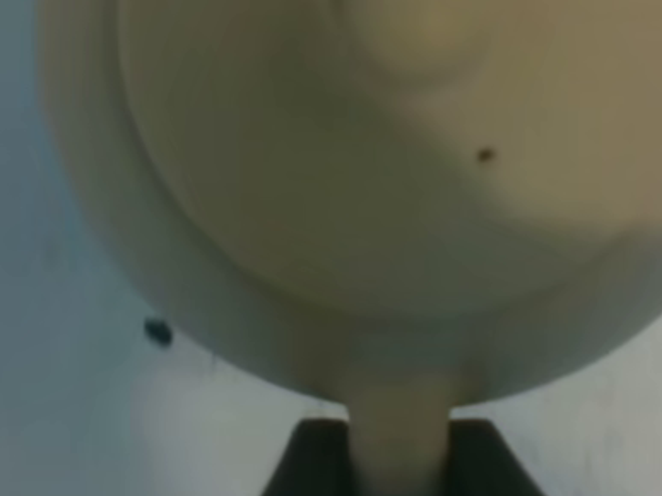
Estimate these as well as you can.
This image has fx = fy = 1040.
**Question:** How far do you reckon the point at (48, 377) is from the point at (48, 336)? In cm, please. A rough figure will do.
**Answer:** Just about 1cm.

**Question:** How far do you reckon the point at (592, 474) is from the point at (120, 402)? In cm, please. A rough figure will do.
**Answer:** Just about 11cm.

**Question:** How far do you reckon the point at (14, 402) is from the point at (194, 452)? In cm, please. A rough figure will do.
**Answer:** Just about 4cm.

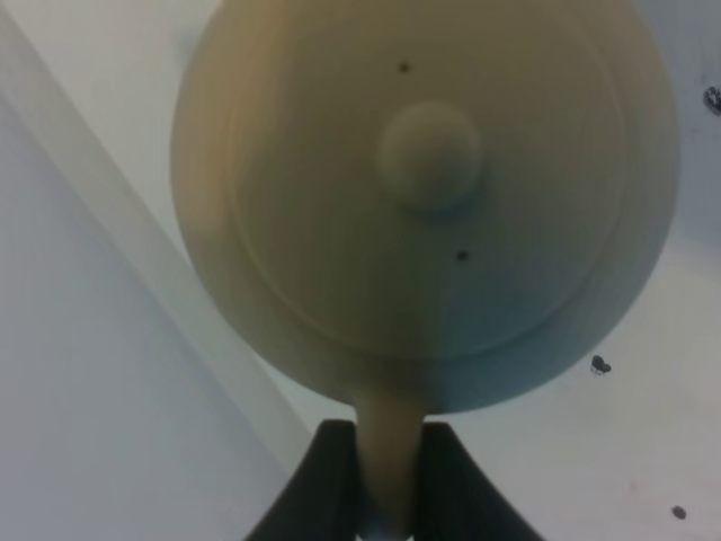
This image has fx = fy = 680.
**Question:** How far do you reckon the point at (170, 274) is from the point at (239, 502)? In cm, please. A rough figure will do.
**Answer:** Just about 13cm.

**Question:** How far do you reckon the point at (76, 522) is from the point at (668, 258)? In cm, please. A rough figure will do.
**Answer:** Just about 29cm.

**Question:** How far do you reckon the point at (70, 510) is from the point at (136, 374)? In cm, please. A rough figure will do.
**Answer:** Just about 7cm.

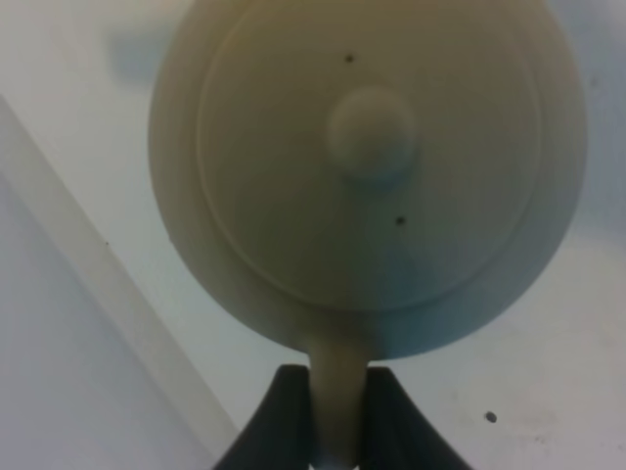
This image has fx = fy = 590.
**Question:** How far do you reckon the point at (552, 330) is from the point at (23, 328)? In cm, please. A rough figure will do.
**Answer:** Just about 27cm.

**Question:** How far do you reckon the point at (496, 381) is from the point at (226, 439)? In cm, please. A rough figure will do.
**Answer:** Just about 19cm.

**Question:** How far do you reckon the point at (509, 354) is from the point at (52, 16)? In cm, please. A rough figure will do.
**Answer:** Just about 24cm.

